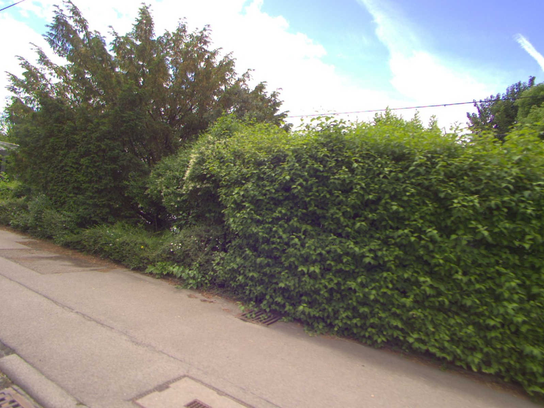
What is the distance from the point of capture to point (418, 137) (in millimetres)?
3990

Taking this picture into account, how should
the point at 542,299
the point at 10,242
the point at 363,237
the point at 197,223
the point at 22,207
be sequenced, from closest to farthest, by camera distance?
the point at 542,299 → the point at 363,237 → the point at 197,223 → the point at 10,242 → the point at 22,207

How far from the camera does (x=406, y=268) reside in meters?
3.84

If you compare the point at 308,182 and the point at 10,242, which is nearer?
the point at 308,182

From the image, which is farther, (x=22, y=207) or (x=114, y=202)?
(x=22, y=207)

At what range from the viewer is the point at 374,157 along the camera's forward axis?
13.2 ft

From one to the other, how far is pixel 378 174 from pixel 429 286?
129 centimetres

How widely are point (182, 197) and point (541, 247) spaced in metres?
5.73

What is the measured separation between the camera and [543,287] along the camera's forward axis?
3.17m

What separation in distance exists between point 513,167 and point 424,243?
3.62 ft

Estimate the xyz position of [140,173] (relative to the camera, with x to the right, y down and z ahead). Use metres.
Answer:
(-2.91, -0.64, 7.48)

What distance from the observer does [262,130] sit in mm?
6168

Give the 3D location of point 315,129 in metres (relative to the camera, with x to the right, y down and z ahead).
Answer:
(0.57, -0.94, 4.41)

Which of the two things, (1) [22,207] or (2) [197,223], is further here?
(1) [22,207]

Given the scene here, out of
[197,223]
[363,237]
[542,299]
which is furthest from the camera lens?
[197,223]

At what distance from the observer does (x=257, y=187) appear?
4706 millimetres

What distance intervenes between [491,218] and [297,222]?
2150 millimetres

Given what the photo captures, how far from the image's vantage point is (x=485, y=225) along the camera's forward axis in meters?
3.34

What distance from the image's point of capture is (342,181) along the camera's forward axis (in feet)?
13.5

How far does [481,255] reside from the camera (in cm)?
340

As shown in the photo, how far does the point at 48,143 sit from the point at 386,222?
814cm

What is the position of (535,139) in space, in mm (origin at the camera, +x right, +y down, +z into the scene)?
(2486, -581, 3164)

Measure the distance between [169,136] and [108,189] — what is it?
72.0 inches
